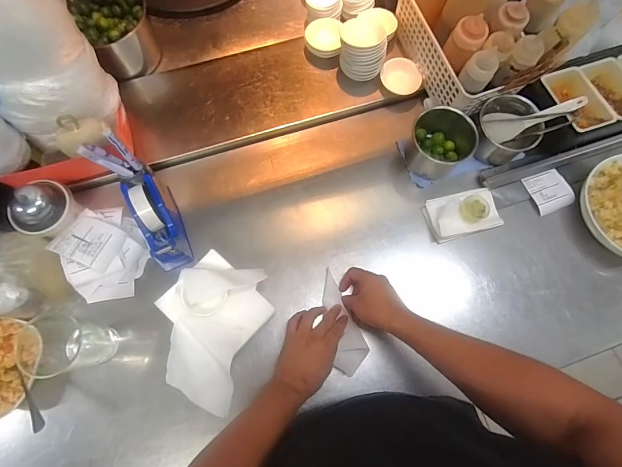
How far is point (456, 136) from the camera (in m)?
0.67
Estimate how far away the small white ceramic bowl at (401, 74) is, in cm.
77.7
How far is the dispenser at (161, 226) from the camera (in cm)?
65.2
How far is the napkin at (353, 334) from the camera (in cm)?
64.7
